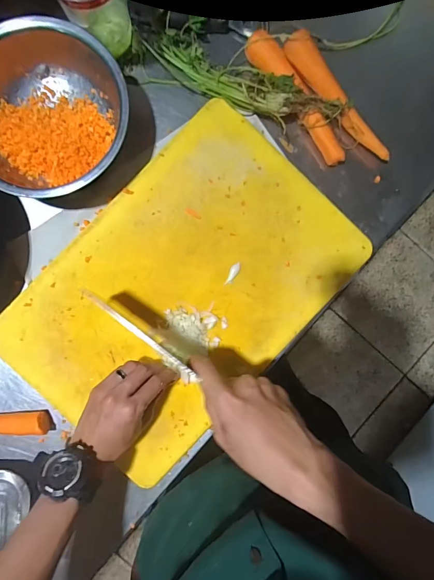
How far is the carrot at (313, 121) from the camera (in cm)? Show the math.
Edges: (251, 36), (345, 159)
True size ≈ 20.4 cm
Size in pixels = √((345 − 251)² + (159 − 36)²) = 155 px
Focal length ≈ 350 px
Distance from the camera = focal length × true size ÷ size in pixels = 350 × 20.4 ÷ 155 = 46.1 cm
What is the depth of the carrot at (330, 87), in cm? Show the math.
Edges: (295, 32), (383, 161)
True size ≈ 20.6 cm
Size in pixels = √((383 − 295)² + (161 − 32)²) = 156 px
Distance from the camera = focal length × true size ÷ size in pixels = 350 × 20.6 ÷ 156 = 46.2 cm
